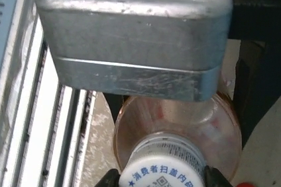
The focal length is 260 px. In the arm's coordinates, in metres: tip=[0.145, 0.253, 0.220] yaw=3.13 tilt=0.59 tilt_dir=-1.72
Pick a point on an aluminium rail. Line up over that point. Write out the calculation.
Aluminium rail: at (14, 102)
Where the gripper would land: (163, 181)
Offset right in the image ≈ -0.158 m
Offset up in the image ≈ 0.043 m
Image right, in the arm's axes = (cos(yaw), sin(yaw)) = (cos(3.13), sin(3.13)) = (-1.000, 0.012)
Image up, in the arm's axes = (-sin(yaw), cos(yaw)) = (-0.012, -1.000)
Move = offset right · image right + offset up · image up = -0.158 · (-1.000, 0.012) + 0.043 · (-0.012, -1.000) = (0.157, -0.045) m
Goal = tip + move = (0.145, 0.253) + (0.157, -0.045) = (0.302, 0.208) m
Distance to move = √(0.157² + (-0.045)²) = 0.163 m
Lined up already (within 0.02 m)? 0.163 ≥ 0.02, so no
